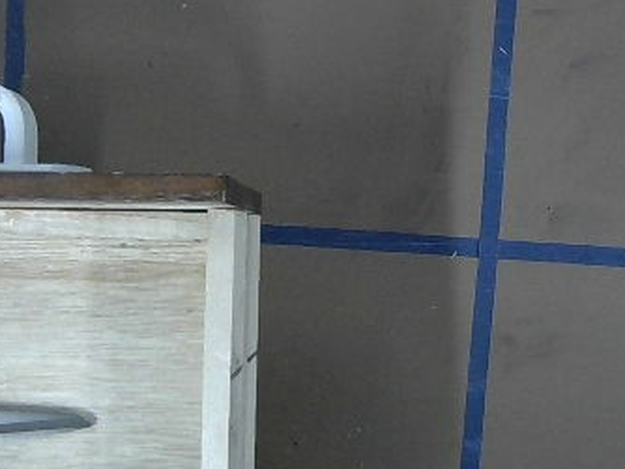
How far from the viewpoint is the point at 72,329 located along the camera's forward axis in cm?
34.5

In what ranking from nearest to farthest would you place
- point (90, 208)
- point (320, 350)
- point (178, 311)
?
point (90, 208), point (178, 311), point (320, 350)

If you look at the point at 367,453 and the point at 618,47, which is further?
the point at 367,453

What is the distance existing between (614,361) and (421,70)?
0.18 metres

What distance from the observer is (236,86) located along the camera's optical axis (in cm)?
43.8

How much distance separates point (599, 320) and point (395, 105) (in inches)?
5.97

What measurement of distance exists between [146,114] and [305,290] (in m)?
0.12

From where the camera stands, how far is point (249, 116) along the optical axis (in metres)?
0.44

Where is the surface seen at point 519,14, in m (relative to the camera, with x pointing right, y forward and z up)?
(0.102, 0.421, 0.109)

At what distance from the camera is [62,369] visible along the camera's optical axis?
0.34 m

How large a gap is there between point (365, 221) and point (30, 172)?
0.644 ft

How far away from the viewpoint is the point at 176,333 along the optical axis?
0.34 meters

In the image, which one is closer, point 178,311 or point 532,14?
point 178,311

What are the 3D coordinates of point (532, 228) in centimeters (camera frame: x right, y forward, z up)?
(11.1, 43.4, 0.3)

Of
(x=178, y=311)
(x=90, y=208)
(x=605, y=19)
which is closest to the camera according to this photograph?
(x=90, y=208)

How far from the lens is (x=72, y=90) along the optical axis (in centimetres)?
44.5

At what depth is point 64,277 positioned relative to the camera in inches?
13.58

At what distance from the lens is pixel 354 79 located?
432mm

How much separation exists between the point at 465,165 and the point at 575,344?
0.357ft

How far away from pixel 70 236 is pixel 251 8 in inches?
6.32

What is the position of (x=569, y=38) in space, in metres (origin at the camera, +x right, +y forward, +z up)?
(0.127, 0.420, 0.097)

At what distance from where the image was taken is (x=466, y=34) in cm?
42.5

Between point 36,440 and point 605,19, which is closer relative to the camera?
point 36,440
